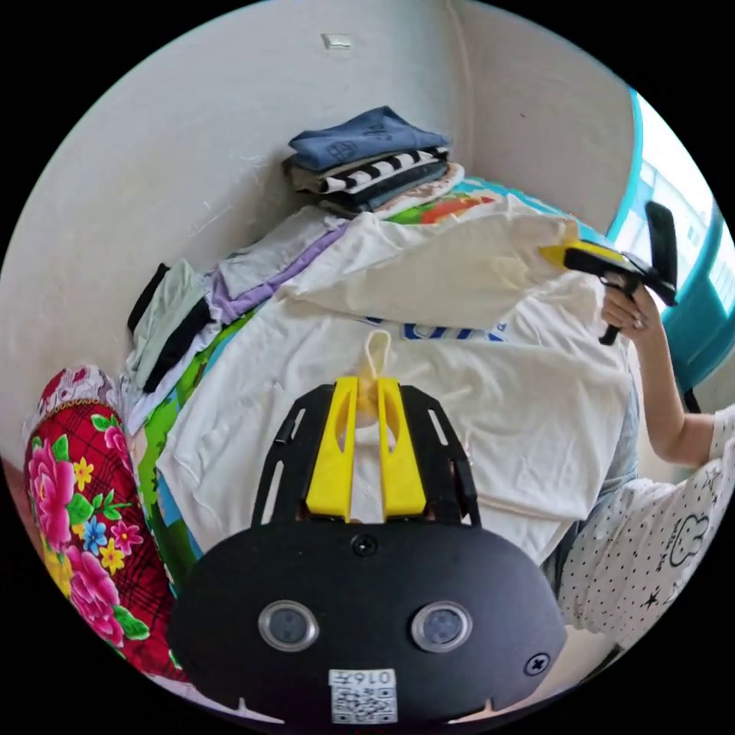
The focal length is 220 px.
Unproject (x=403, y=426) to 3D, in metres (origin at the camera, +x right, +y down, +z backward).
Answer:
(0.013, 0.021, -0.088)

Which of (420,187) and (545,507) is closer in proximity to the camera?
(545,507)

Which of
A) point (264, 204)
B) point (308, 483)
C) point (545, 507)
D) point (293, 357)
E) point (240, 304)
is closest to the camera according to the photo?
point (308, 483)

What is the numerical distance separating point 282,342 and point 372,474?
0.895 ft

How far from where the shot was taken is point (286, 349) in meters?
0.360

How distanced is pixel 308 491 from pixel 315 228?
576 millimetres

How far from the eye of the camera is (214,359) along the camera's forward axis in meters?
0.395

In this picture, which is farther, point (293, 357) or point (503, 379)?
point (293, 357)

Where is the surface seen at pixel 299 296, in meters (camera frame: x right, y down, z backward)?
(-0.136, -0.150, -0.383)

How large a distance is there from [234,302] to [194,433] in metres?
0.287

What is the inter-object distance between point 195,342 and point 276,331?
233mm

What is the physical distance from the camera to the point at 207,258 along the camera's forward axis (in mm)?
535

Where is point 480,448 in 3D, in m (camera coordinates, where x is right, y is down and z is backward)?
(0.129, 0.086, -0.228)

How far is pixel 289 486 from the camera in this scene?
0.064 metres

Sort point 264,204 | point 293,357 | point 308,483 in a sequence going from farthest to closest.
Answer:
1. point 264,204
2. point 293,357
3. point 308,483

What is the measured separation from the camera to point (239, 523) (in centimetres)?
22.9

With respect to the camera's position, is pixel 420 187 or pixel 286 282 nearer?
pixel 286 282

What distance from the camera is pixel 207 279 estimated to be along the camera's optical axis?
0.545 m

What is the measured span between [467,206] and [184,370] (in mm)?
889

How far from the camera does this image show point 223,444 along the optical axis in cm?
29.2

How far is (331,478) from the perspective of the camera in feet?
0.223

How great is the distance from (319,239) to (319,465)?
1.704 ft

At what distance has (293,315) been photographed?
1.276 ft
